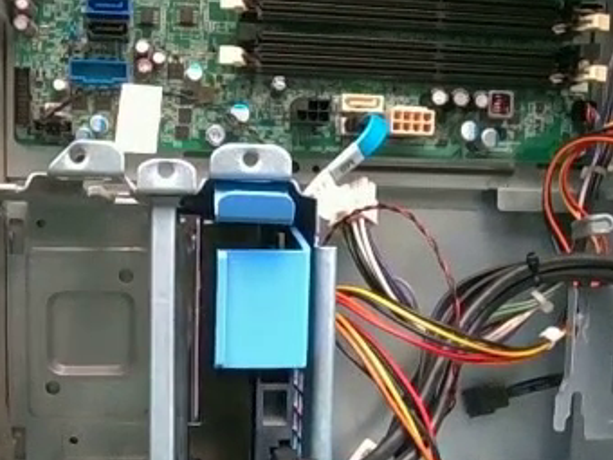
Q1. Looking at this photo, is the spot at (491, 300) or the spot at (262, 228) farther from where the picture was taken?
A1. The spot at (491, 300)

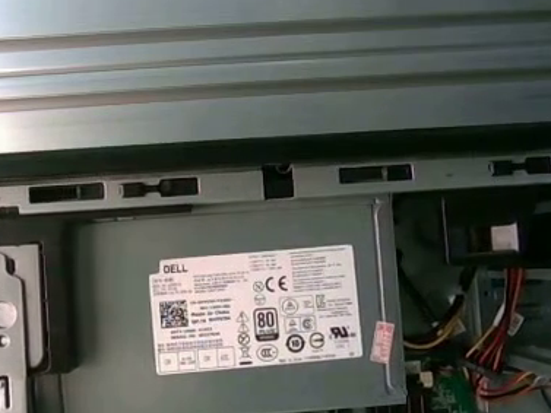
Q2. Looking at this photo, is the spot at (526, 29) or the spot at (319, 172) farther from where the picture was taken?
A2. The spot at (526, 29)

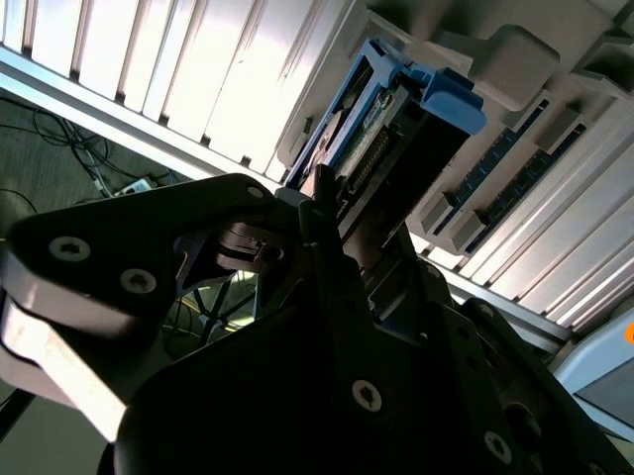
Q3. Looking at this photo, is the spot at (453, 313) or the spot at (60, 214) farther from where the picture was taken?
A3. The spot at (453, 313)

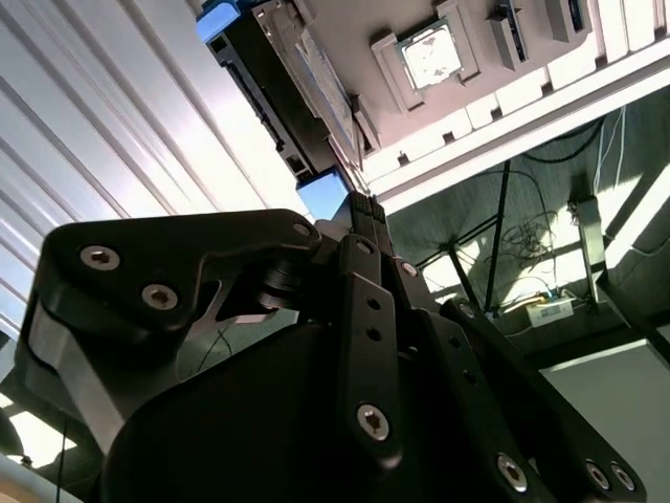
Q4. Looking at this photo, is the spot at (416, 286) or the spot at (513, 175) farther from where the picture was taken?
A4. The spot at (513, 175)

